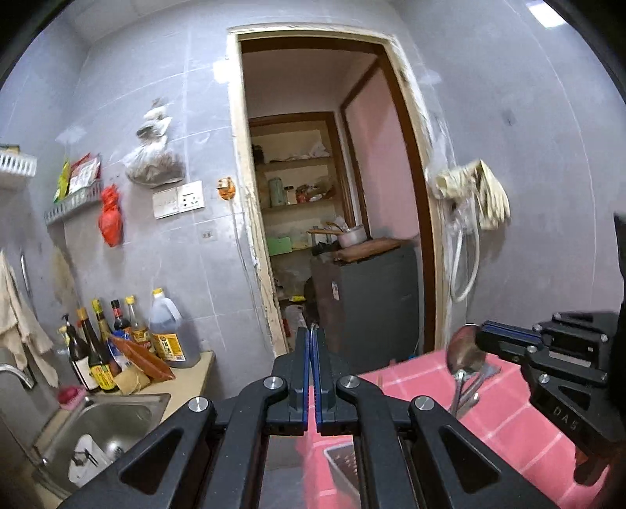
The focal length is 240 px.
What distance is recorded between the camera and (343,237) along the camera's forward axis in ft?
4.960

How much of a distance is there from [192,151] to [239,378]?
77.7cm

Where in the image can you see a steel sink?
(117,422)

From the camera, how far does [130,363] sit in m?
0.527

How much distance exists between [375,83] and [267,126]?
0.990 meters

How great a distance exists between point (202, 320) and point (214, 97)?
744 mm

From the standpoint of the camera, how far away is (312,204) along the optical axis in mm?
2039

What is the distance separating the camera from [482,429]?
0.264 m

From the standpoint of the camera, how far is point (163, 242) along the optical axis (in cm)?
64.9

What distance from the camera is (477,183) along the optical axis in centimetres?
64.6

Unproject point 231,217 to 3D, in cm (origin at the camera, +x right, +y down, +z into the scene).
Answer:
(-23.4, -16.9, 68.9)

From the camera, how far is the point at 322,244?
1947 mm

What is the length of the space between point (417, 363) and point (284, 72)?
2.019 metres

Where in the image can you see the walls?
(508, 98)

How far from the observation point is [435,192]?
783 millimetres

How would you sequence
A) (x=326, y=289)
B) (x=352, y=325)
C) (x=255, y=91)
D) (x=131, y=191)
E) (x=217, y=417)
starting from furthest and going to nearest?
(x=255, y=91)
(x=326, y=289)
(x=352, y=325)
(x=131, y=191)
(x=217, y=417)

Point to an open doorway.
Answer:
[313, 39]

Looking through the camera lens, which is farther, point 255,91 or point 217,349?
point 255,91

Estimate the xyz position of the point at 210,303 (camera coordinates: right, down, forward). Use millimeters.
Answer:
(-312, 96, 712)

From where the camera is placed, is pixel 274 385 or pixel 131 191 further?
pixel 131 191

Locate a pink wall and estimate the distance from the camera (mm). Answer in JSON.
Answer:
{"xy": [384, 156], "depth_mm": 1372}
